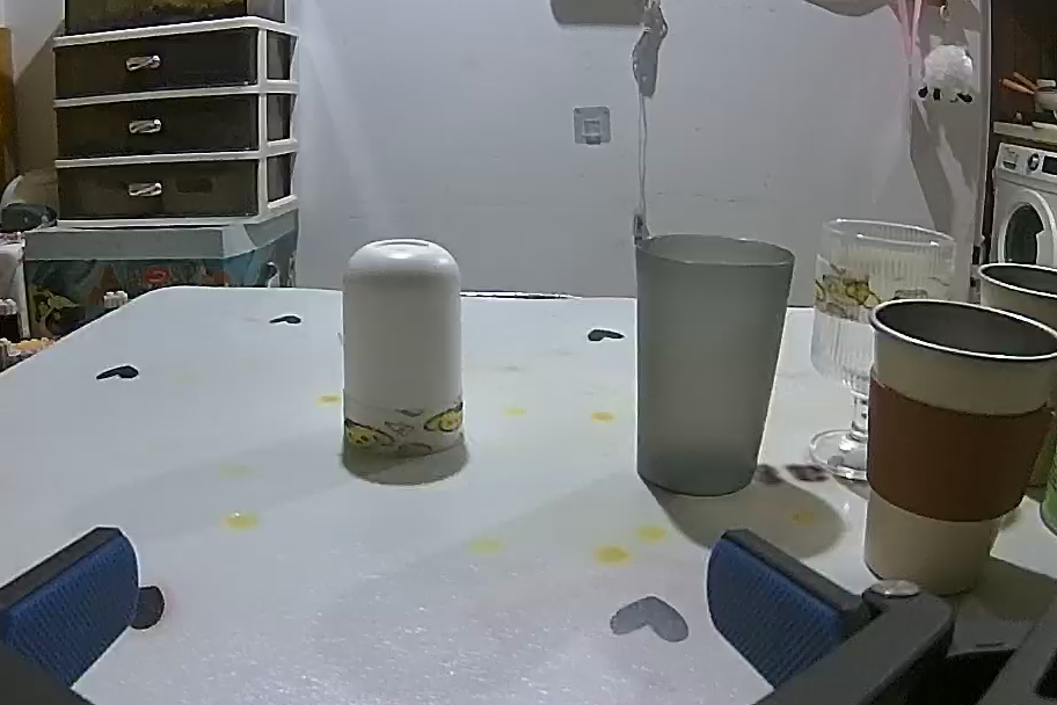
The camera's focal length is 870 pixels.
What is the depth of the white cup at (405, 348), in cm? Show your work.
Physical size ≈ 6.1 cm
Edge pixels: (343, 350), (462, 348)
Apparent size = sqrt((462 - 343)^2 + (350 - 348)^2) = 119 px
Distance from the camera = focal length * physical size / apparent size = 870 * 6.1 / 119 = 44.6 cm
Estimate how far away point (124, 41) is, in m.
1.15
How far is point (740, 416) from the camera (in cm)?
38.2
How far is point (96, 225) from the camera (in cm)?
120.6
